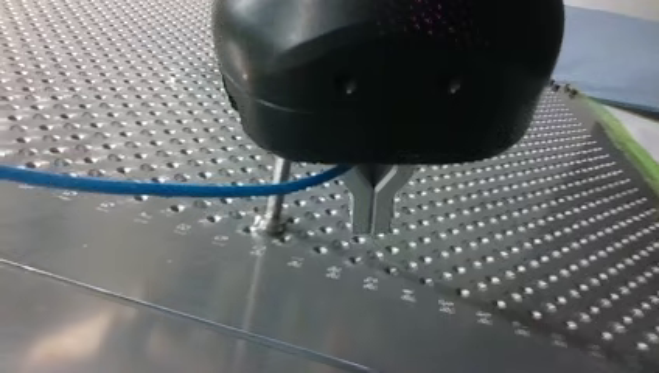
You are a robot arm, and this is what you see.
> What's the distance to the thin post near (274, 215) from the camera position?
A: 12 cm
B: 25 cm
B: 25 cm
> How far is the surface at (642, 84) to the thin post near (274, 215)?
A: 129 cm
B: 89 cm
B: 89 cm
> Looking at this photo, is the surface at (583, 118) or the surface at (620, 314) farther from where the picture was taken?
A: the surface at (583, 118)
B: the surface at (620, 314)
A: the surface at (583, 118)
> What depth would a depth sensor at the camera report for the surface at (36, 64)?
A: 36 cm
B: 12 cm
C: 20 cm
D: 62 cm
A: 36 cm
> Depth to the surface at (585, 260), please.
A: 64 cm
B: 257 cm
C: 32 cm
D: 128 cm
C: 32 cm
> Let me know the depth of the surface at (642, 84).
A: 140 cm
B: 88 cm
B: 88 cm
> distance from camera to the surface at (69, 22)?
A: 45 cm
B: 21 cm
A: 45 cm
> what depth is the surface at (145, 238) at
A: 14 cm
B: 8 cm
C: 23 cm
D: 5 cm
C: 23 cm
